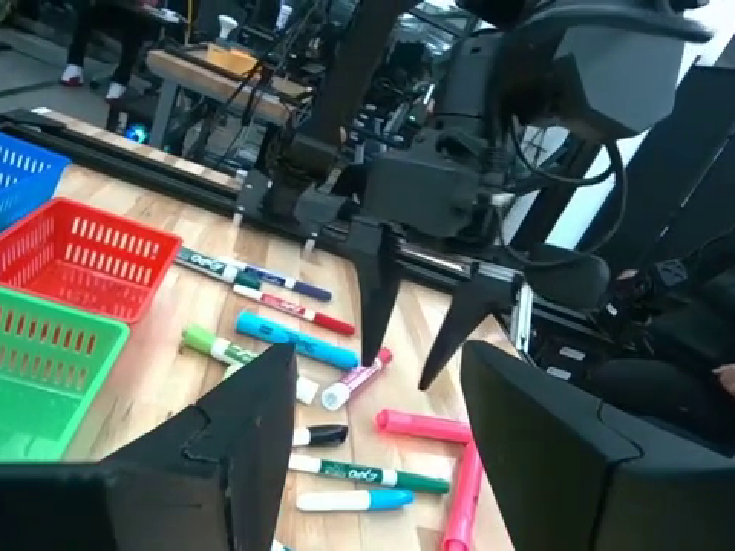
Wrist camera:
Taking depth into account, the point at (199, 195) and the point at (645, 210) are 2.761 m apart.
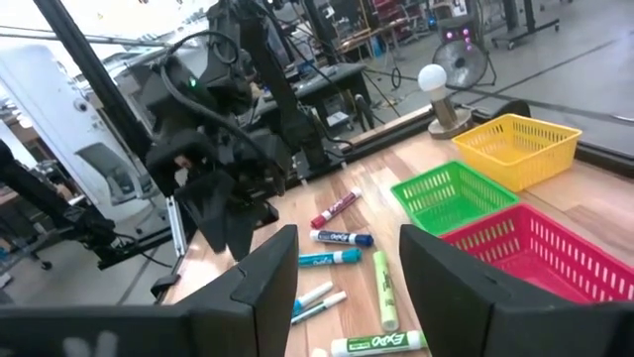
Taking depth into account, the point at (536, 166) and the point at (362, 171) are 0.358 m apart.
